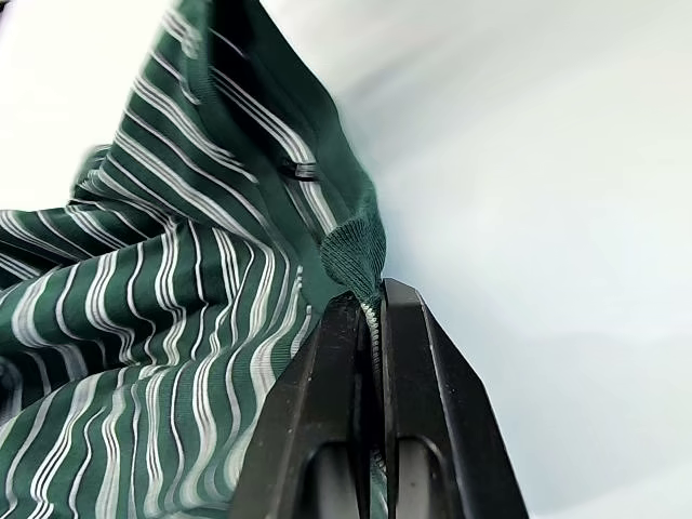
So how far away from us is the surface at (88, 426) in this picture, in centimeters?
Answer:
That's 13.9cm.
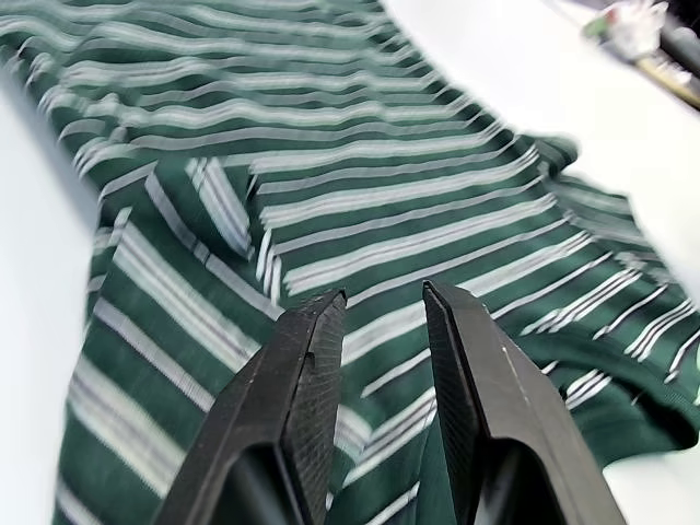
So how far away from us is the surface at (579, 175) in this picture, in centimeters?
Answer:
That's 31.3cm.
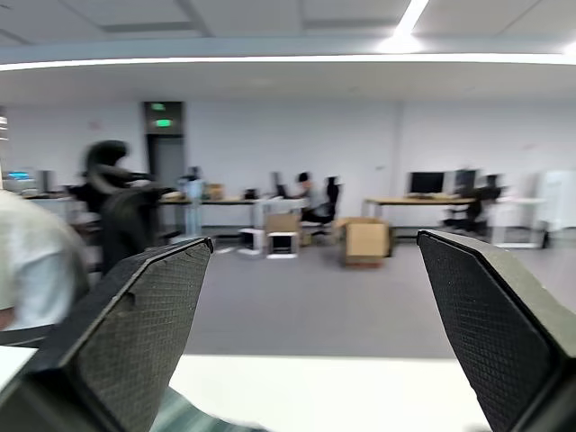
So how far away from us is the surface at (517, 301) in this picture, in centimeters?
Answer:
That's 5.6cm.
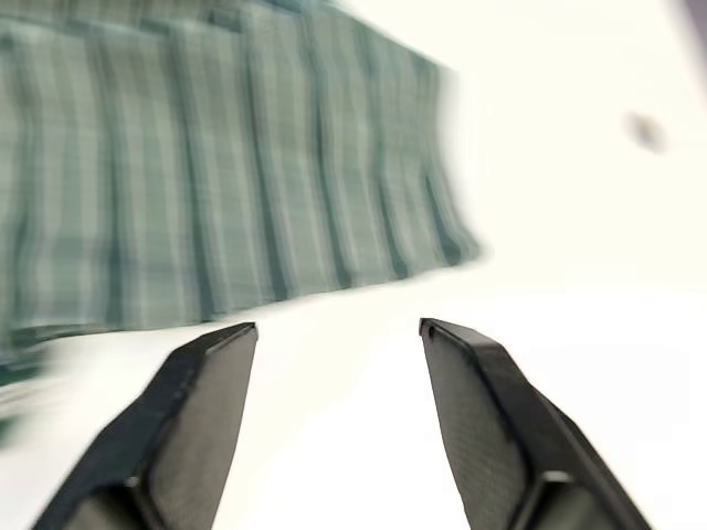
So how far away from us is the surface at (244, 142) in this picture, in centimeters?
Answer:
That's 21.4cm.
